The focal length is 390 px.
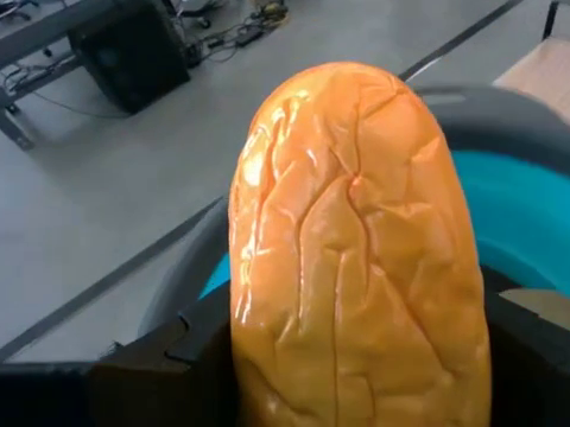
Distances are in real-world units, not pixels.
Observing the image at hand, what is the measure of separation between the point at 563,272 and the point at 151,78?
252.5cm

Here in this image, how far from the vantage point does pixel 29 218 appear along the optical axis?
2018 mm

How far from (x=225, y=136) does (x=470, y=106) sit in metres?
1.903

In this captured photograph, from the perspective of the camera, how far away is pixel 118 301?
1530 mm

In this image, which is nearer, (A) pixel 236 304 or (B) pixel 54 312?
(A) pixel 236 304

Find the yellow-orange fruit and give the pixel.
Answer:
[358,237]

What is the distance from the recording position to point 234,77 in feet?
7.642

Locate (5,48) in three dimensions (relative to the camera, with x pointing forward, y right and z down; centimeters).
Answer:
(216.3, -149.6, -88.9)

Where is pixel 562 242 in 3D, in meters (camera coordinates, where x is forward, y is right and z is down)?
(0.151, 0.115, 0.012)

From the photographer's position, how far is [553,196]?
0.150 metres

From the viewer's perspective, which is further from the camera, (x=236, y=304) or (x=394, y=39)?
(x=394, y=39)

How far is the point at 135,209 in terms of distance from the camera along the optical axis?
1.837 meters

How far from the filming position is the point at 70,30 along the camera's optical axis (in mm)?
2183

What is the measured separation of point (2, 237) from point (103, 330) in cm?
93.6

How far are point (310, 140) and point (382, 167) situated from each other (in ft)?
0.050

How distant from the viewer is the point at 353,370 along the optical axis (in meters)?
0.064

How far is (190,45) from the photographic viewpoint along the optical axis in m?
2.568

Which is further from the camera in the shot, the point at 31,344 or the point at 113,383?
the point at 31,344
